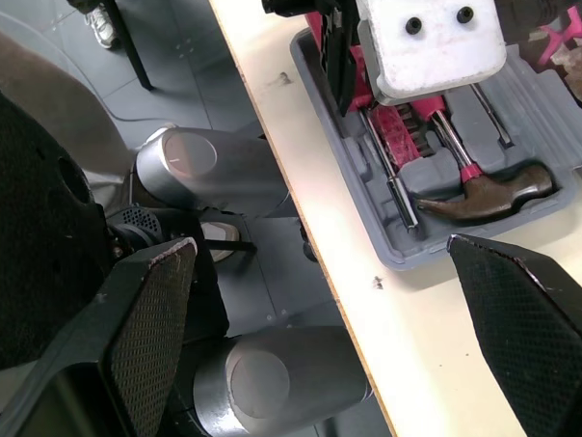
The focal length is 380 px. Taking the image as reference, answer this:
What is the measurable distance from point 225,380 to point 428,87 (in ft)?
0.935

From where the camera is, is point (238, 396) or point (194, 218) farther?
point (194, 218)

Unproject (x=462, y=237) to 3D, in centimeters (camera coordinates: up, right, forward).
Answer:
(-0.5, 4.5, 9.9)

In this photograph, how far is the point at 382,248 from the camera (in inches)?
9.53

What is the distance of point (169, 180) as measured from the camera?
1.284ft

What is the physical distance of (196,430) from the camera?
321 mm

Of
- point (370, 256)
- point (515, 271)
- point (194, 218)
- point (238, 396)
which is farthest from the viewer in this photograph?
point (194, 218)

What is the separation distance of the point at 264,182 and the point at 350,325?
23.0 centimetres

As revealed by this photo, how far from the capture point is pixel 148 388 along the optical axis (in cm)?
7.0

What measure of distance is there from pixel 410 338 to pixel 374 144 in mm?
130

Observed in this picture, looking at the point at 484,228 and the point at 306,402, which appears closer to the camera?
the point at 484,228

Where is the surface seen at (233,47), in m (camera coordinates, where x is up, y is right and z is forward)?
(0.152, -0.051, 0.333)

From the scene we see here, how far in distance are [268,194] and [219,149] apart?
8.1cm

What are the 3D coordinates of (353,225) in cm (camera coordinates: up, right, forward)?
(-0.5, 4.3, 26.5)

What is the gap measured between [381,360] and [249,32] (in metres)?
0.287

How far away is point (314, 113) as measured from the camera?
29.3 cm

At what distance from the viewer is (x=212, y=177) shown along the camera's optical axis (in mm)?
399

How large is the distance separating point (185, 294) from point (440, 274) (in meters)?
0.191

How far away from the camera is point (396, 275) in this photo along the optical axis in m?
0.249

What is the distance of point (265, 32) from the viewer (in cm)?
32.5

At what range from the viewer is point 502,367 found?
0.079m

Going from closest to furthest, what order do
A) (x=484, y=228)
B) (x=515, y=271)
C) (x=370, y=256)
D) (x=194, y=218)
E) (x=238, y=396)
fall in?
(x=515, y=271) → (x=484, y=228) → (x=370, y=256) → (x=238, y=396) → (x=194, y=218)

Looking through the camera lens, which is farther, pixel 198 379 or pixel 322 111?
pixel 198 379
